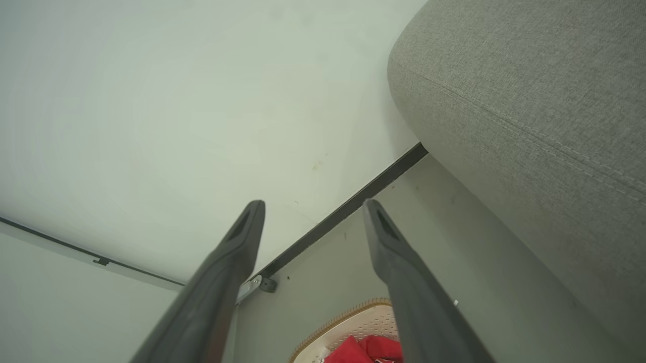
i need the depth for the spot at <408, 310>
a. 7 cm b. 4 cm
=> a
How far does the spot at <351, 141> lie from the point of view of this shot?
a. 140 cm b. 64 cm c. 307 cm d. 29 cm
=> b
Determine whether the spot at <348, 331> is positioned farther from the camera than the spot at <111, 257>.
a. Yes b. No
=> b
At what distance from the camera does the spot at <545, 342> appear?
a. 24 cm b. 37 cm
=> b
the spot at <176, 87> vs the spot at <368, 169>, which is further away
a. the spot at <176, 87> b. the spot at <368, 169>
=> b
